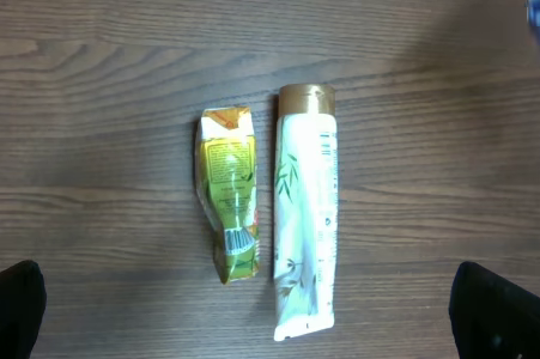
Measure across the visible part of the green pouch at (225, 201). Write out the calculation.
Real size ≈ 12.9 cm
Opposite edges: (224, 108), (227, 283)
Apparent size = √((227 - 224)² + (283 - 108)²) = 175 px
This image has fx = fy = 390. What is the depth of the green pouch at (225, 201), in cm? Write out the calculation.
Depth = focal length · real size / apparent size = 390 · 12.9 / 175 = 28.7 cm
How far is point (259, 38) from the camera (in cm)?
35.8
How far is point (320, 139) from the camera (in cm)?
30.7
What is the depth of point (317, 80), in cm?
36.5
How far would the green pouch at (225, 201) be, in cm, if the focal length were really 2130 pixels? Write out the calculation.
Depth = focal length · real size / apparent size = 2130 · 12.9 / 175 = 157.0 cm
